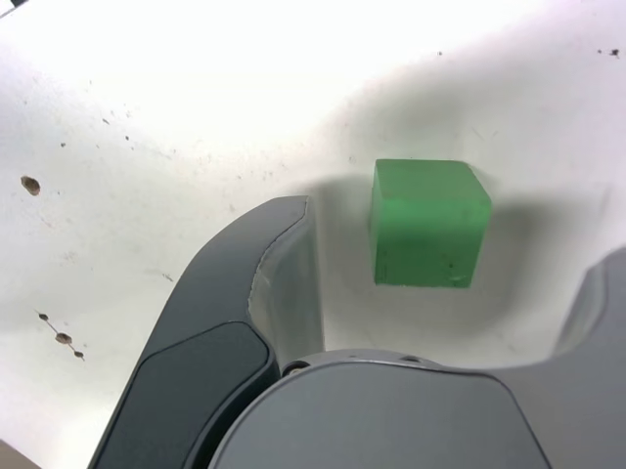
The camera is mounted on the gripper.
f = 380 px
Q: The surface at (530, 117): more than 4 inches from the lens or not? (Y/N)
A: Y.
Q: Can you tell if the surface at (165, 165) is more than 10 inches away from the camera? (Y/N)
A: N.
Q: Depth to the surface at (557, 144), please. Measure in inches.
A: 6.3
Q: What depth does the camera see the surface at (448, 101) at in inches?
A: 6.1
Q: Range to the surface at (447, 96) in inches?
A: 6.1
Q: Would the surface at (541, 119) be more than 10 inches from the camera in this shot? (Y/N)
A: N.
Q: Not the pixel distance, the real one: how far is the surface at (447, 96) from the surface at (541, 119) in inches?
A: 1.6
